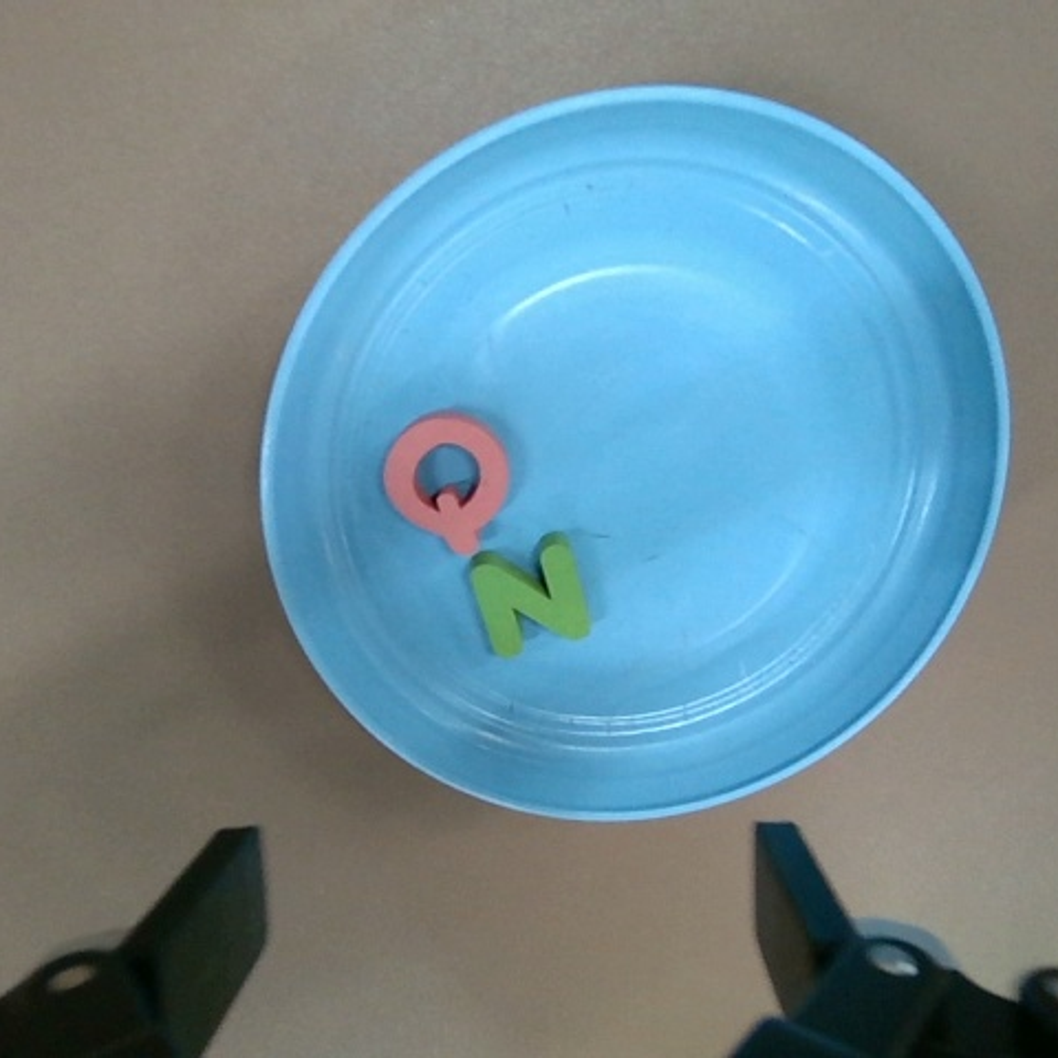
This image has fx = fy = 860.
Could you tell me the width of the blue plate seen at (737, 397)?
19 centimeters.
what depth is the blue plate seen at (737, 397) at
23 centimeters.
